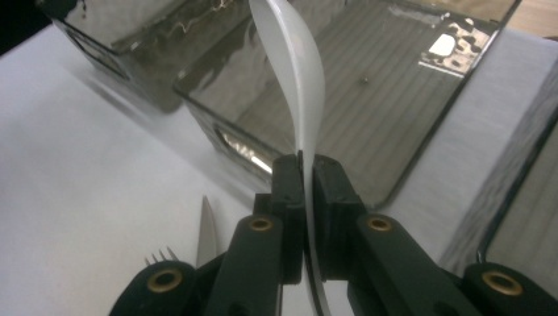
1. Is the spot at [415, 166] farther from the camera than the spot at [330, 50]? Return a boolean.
False
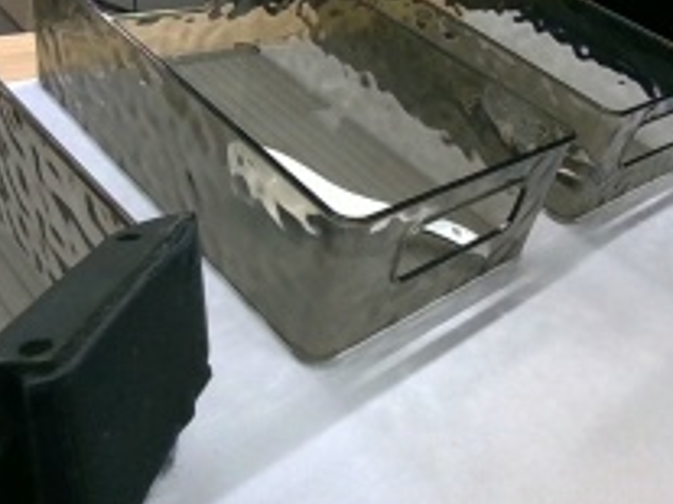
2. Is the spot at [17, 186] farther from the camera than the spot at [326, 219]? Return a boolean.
True
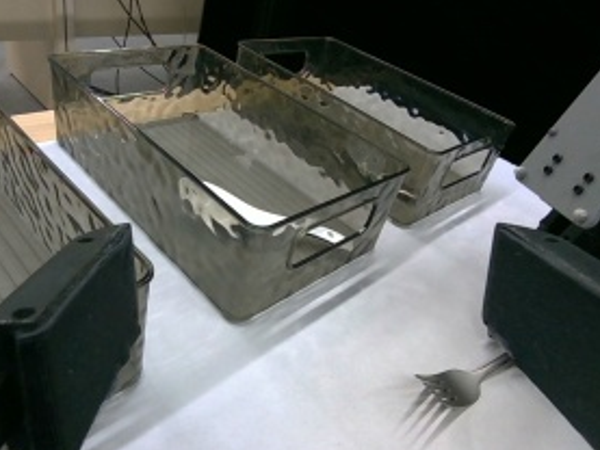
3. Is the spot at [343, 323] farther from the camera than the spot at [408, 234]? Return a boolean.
False
